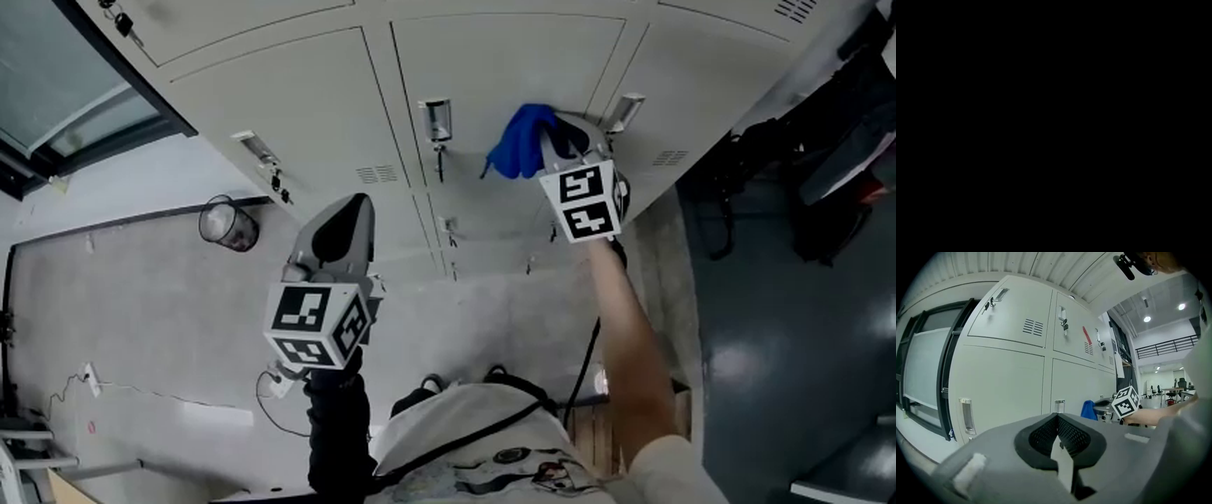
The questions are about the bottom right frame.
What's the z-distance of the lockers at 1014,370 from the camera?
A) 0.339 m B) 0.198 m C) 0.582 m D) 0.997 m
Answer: B)
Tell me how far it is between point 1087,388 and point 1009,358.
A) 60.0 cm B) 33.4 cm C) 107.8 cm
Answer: B)
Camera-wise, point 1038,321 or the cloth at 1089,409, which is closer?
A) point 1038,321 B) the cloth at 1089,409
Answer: A)
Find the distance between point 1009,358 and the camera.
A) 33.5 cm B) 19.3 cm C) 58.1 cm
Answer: B)
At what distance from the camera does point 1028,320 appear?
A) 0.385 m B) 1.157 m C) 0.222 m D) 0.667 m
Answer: C)
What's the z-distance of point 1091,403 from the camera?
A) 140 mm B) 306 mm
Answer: B)
